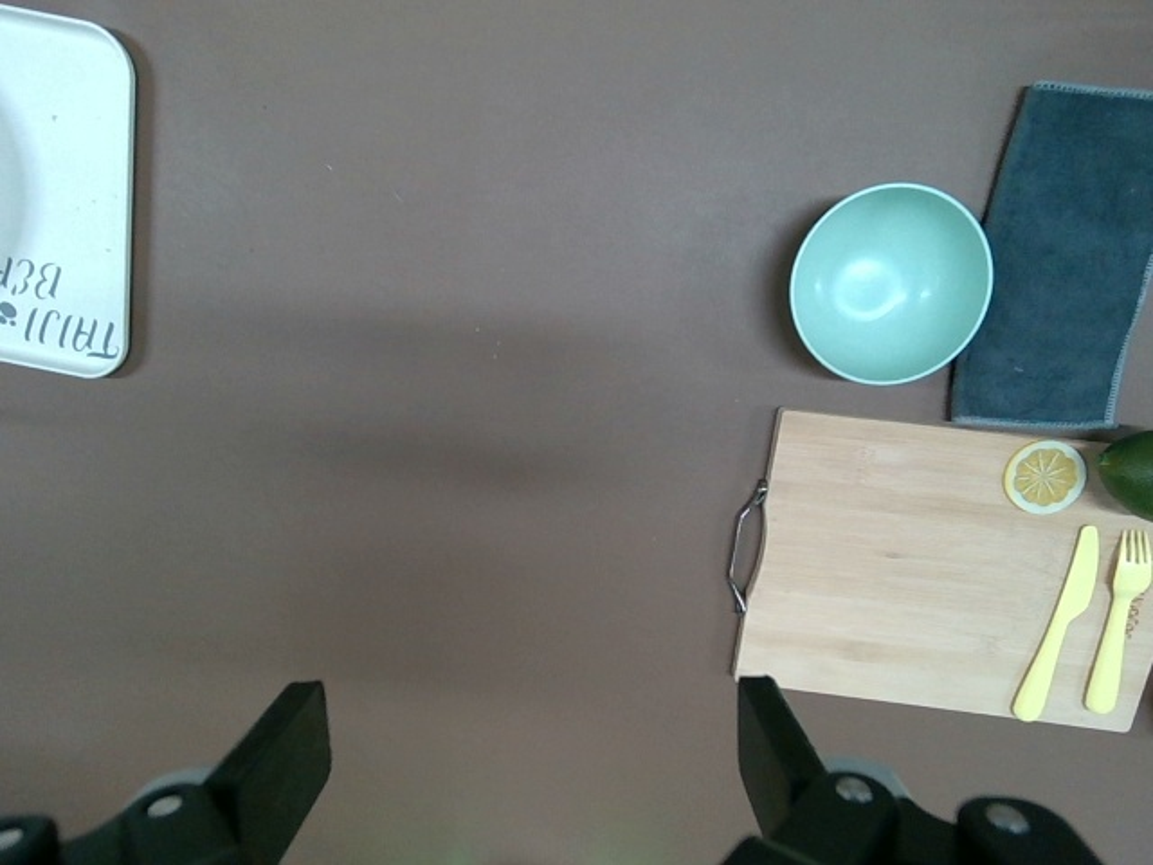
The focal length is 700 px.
> which is tinier in reality, the lemon slice or the mint bowl at pixel (x=890, y=285)?
(A) the mint bowl
(B) the lemon slice
B
> How must the mint bowl at pixel (x=890, y=285) translate in the camera frame (left/right, up/down, forward/back) to arrive where the yellow knife at pixel (x=1054, y=622) is?
(A) right 0.15 metres, up 0.26 metres and forward 0.05 metres
(B) right 0.15 metres, down 0.26 metres and forward 0.05 metres
(C) left 0.15 metres, down 0.26 metres and forward 0.05 metres
(D) left 0.15 metres, up 0.26 metres and forward 0.05 metres
B
> Horizontally in the image, is the dark cloth at pixel (x=1063, y=254) on the left or the right of the mint bowl at pixel (x=890, y=285)?
(A) left
(B) right
B
> On the screen, to get to the lemon slice, which vertical direction does the dark cloth at pixel (x=1063, y=254) need to take?
(A) down
(B) up
A
> what sideways direction should the lemon slice move in to be centred in the image horizontally?
(A) left
(B) right
A
